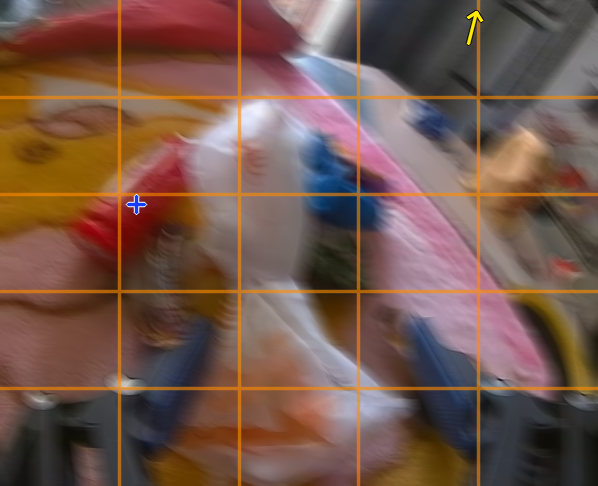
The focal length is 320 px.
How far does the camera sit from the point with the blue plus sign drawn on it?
0.146 metres
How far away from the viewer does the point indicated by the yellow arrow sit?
1.456 metres
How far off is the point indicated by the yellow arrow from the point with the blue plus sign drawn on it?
2.307 metres
